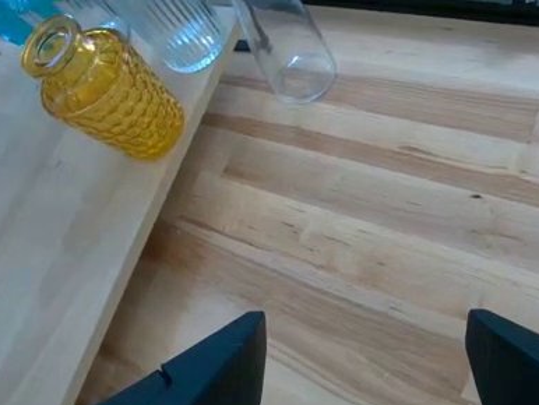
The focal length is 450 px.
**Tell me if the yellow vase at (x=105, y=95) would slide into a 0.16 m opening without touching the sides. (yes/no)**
Yes

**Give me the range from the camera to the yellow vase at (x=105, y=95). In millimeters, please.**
294

